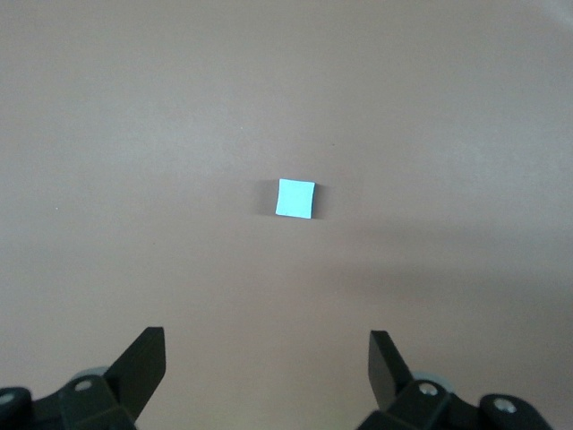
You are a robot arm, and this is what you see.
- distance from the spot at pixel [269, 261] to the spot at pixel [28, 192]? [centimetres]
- About 47.7 centimetres.
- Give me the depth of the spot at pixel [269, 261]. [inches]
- About 25.4 inches.
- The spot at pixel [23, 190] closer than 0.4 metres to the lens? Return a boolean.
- False
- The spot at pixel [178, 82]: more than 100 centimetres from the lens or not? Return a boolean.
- False
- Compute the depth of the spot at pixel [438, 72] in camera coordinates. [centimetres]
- About 60.8 centimetres.
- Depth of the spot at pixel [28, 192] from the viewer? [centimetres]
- About 65.1 centimetres.
